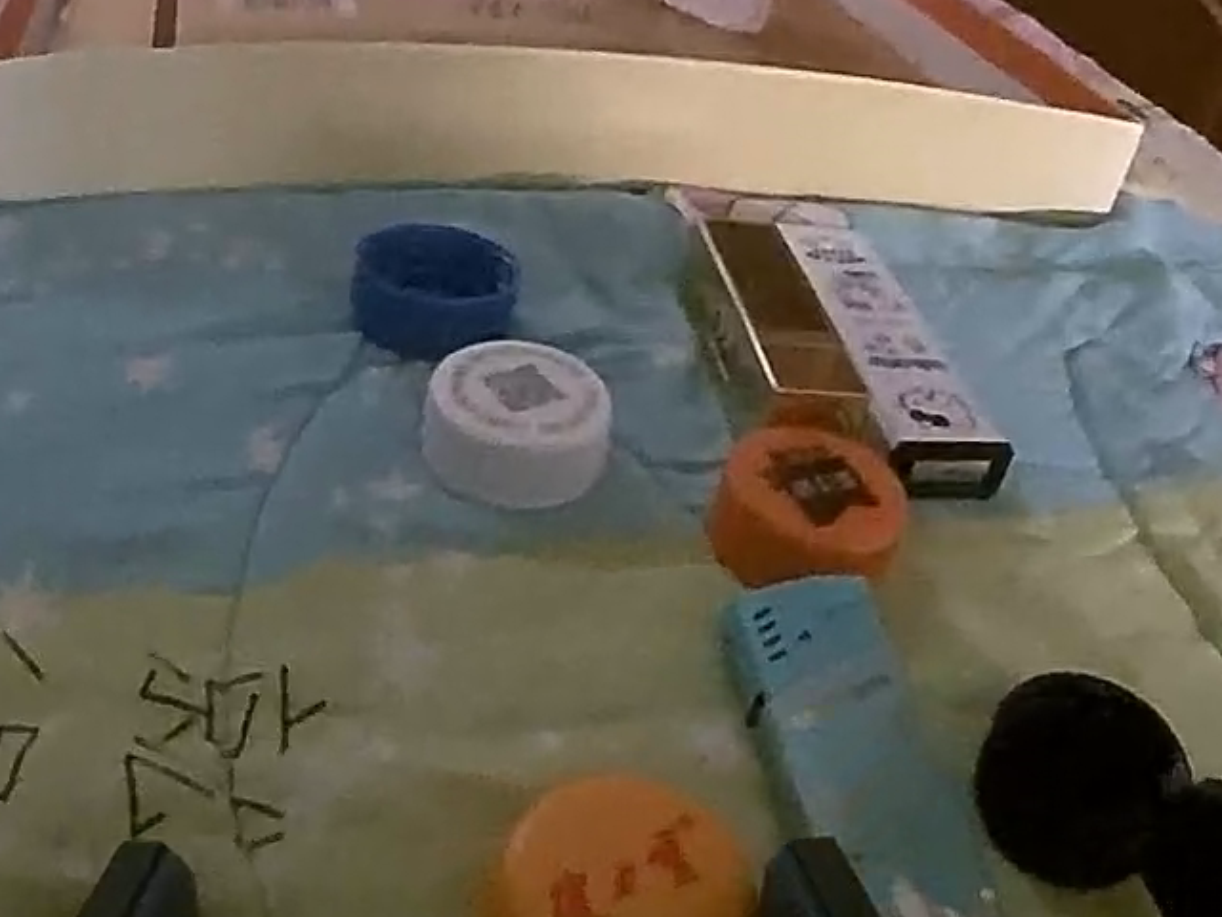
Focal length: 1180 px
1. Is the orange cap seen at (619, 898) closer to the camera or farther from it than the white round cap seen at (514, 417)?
closer
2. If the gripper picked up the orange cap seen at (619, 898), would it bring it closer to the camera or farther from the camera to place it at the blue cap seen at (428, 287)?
farther
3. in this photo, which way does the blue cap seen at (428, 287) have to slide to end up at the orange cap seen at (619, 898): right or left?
right
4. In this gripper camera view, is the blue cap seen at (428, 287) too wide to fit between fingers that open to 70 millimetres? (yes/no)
no
